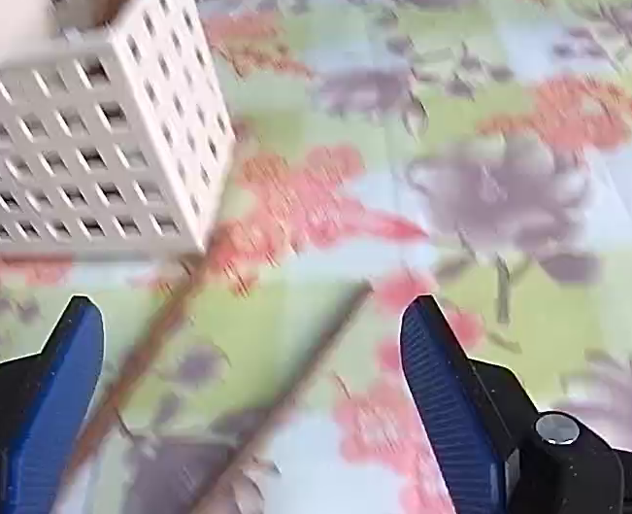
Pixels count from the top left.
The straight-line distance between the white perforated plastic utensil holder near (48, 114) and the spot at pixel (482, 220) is 17 centimeters.
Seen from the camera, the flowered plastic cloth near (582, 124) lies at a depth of 26 centimeters.
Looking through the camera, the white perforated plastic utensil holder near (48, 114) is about 19 centimeters away.
